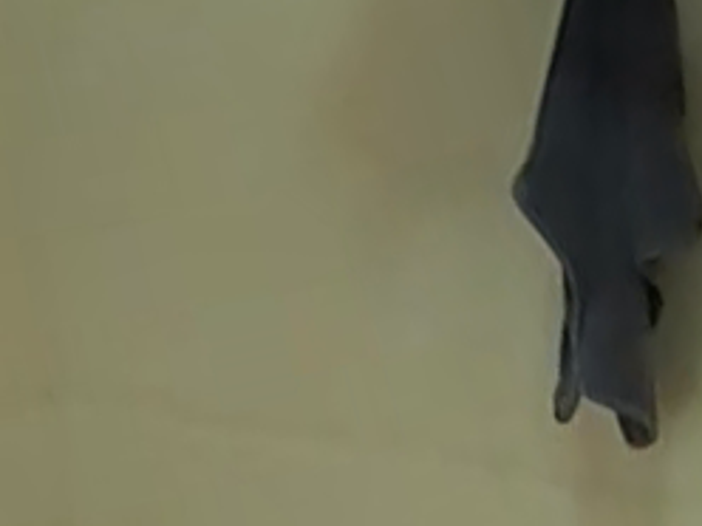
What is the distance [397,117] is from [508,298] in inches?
6.62

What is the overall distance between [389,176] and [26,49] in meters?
0.28

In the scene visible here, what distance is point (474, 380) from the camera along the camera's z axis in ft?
3.59

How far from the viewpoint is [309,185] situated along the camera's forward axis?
102.0cm

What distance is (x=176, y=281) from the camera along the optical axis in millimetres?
1144

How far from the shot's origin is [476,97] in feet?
3.03

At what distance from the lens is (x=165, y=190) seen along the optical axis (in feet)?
3.62

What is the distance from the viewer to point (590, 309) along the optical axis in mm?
792

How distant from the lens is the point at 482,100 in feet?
3.04

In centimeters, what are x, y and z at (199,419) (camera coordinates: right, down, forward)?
(-10.5, 10.9, 118.4)

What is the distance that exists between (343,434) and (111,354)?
0.583ft

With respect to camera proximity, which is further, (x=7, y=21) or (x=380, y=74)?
(x=7, y=21)

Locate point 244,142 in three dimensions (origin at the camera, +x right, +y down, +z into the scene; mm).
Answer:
(-65, -74, 1027)

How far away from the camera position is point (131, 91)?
1.07 meters

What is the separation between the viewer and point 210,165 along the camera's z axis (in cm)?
105.9

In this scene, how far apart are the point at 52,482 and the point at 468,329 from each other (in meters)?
0.36

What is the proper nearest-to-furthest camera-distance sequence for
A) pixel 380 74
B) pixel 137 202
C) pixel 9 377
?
pixel 380 74, pixel 137 202, pixel 9 377

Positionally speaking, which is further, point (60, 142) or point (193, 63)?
point (60, 142)

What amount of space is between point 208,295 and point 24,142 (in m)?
0.17

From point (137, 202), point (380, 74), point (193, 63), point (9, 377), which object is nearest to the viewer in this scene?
point (380, 74)

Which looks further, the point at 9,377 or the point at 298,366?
the point at 9,377

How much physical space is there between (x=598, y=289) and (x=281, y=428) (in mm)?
426

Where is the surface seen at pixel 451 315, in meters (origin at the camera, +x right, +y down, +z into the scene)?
(0.064, 0.033, 1.063)
